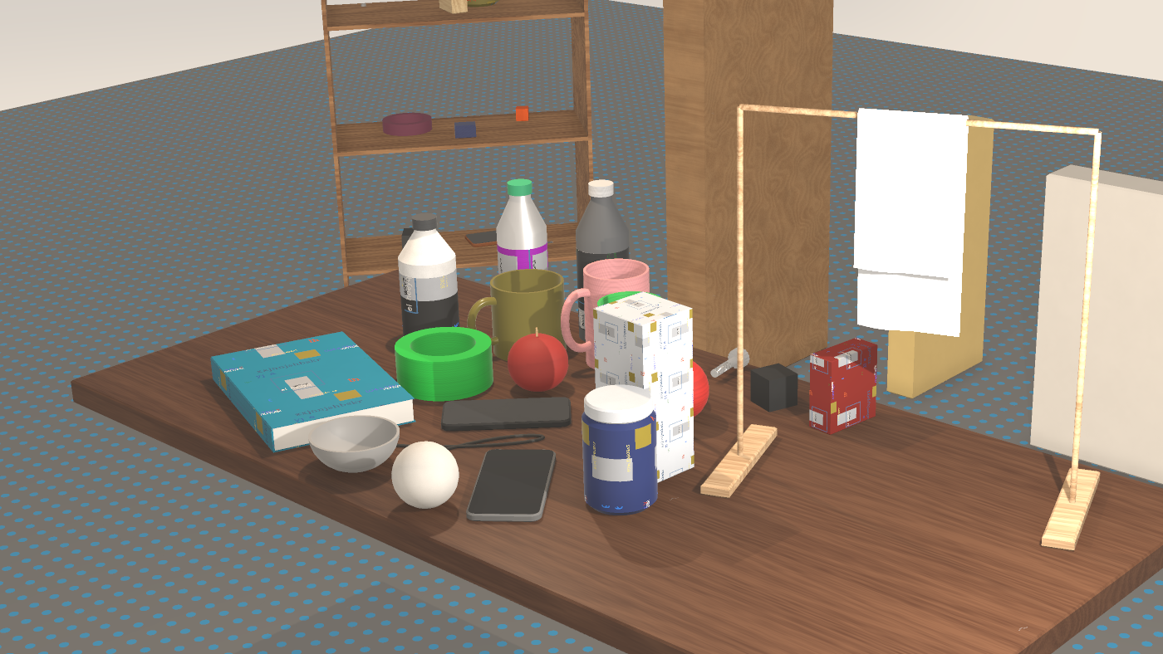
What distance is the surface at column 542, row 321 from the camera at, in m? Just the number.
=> 2.18
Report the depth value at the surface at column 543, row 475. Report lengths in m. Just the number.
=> 1.88
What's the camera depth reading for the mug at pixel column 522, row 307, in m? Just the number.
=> 2.17
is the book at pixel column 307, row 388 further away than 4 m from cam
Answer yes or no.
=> no
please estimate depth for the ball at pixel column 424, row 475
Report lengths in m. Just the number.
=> 1.80
